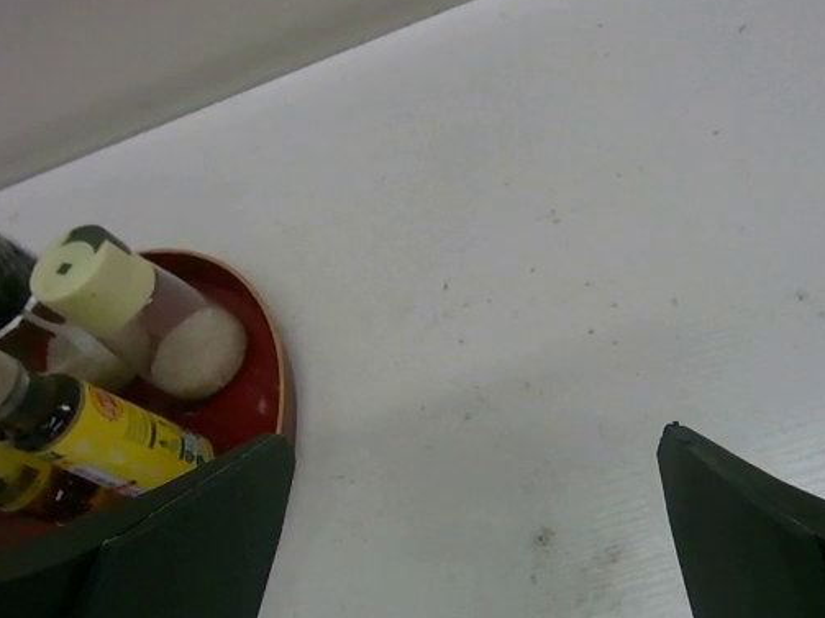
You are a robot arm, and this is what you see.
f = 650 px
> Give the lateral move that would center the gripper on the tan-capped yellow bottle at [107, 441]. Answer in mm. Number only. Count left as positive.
170
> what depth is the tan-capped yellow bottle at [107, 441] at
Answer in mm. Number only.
290
